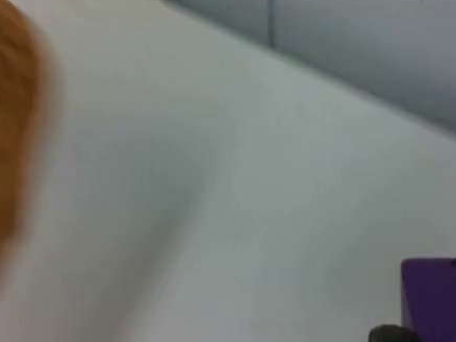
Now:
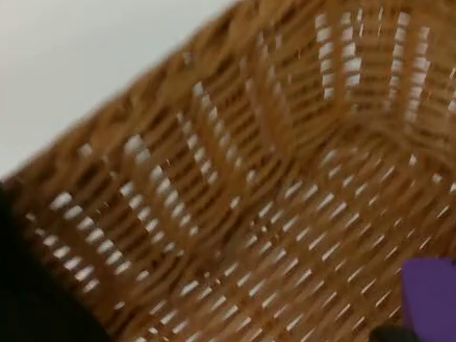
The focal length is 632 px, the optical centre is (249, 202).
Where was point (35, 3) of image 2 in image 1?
out of view
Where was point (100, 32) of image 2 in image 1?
out of view
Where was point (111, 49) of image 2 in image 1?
out of view
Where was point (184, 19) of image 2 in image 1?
out of view
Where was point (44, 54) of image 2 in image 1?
out of view
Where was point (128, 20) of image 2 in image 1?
out of view
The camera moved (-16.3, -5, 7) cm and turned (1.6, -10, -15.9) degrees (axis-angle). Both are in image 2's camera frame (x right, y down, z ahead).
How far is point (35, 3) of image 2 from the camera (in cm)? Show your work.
Same point in image 1: out of view, so can't triangulate
Depth by eye ≈ 54.0 cm
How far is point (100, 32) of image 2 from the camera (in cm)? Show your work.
Same point in image 1: out of view, so can't triangulate
Depth by eye ≈ 51.5 cm
